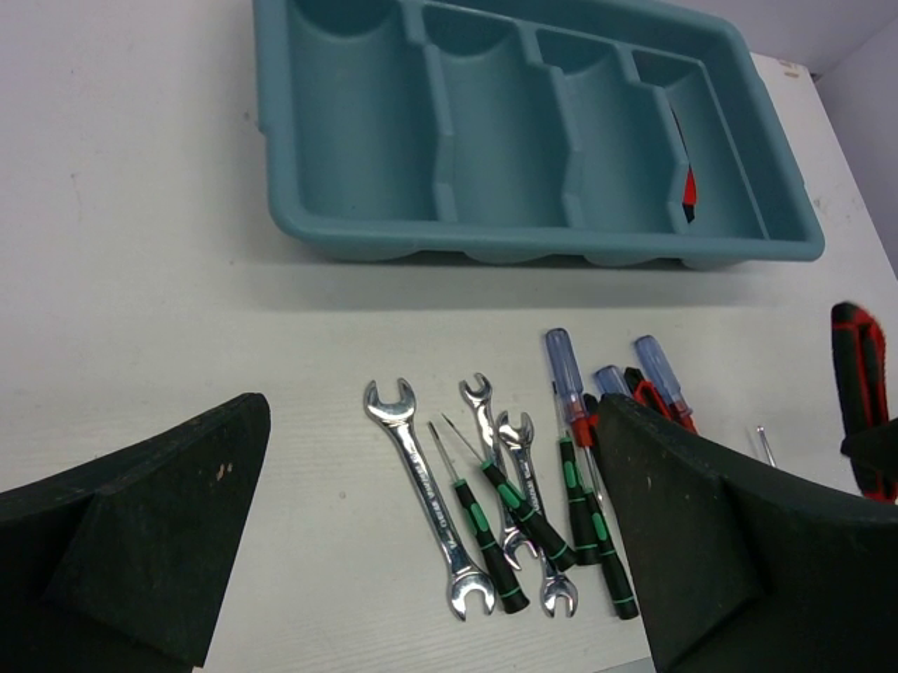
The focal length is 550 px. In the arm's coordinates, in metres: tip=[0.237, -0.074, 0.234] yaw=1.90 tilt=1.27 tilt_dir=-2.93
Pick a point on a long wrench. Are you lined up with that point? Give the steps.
Long wrench: pixel (394, 417)
Going straight down, the gripper lands at: (318, 491)
Gap right in the image: about 0.050 m
Gap up in the image: about 0.055 m
Image right, in the arm's axes = (cos(yaw), sin(yaw)) = (cos(1.90), sin(1.90)) = (-0.323, 0.946)
Image up, in the arm's axes = (-sin(yaw), cos(yaw)) = (-0.946, -0.323)
Move = gap right * image right + gap up * image up = 0.050 * (-0.323, 0.946) + 0.055 * (-0.946, -0.323) = (-0.068, 0.030) m
Goal = tip + move = (0.237, -0.074) + (-0.068, 0.030) = (0.169, -0.044) m
Length of the move = sqrt((-0.068)^2 + 0.030^2) = 0.074 m
Lined up (within 0.02 m)? 0.074 >= 0.02, so no
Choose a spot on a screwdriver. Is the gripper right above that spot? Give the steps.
Screwdriver: pixel (512, 599)
Going straight down, the gripper lands at: (318, 491)
Gap right in the image: about 0.135 m
Gap up in the image: about -0.071 m
Image right, in the arm's axes = (cos(yaw), sin(yaw)) = (cos(1.90), sin(1.90)) = (-0.323, 0.946)
Image up, in the arm's axes = (-sin(yaw), cos(yaw)) = (-0.946, -0.323)
Move = gap right * image right + gap up * image up = 0.135 * (-0.323, 0.946) + (-0.071) * (-0.946, -0.323) = (0.024, 0.151) m
Goal = tip + move = (0.237, -0.074) + (0.024, 0.151) = (0.261, 0.077) m
Length of the move = sqrt(0.024^2 + 0.151^2) = 0.153 m
Lined up (within 0.02 m)? 0.153 >= 0.02, so no
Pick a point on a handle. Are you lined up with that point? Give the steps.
Handle: pixel (578, 511)
Going straight down, the gripper lands at: (318, 491)
Gap right in the image: about 0.196 m
Gap up in the image: about -0.010 m
Image right, in the arm's axes = (cos(yaw), sin(yaw)) = (cos(1.90), sin(1.90)) = (-0.323, 0.946)
Image up, in the arm's axes = (-sin(yaw), cos(yaw)) = (-0.946, -0.323)
Move = gap right * image right + gap up * image up = 0.196 * (-0.323, 0.946) + (-0.010) * (-0.946, -0.323) = (-0.054, 0.189) m
Goal = tip + move = (0.237, -0.074) + (-0.054, 0.189) = (0.183, 0.115) m
Length of the move = sqrt((-0.054)^2 + 0.189^2) = 0.197 m
Lined up (within 0.02 m)? 0.197 >= 0.02, so no
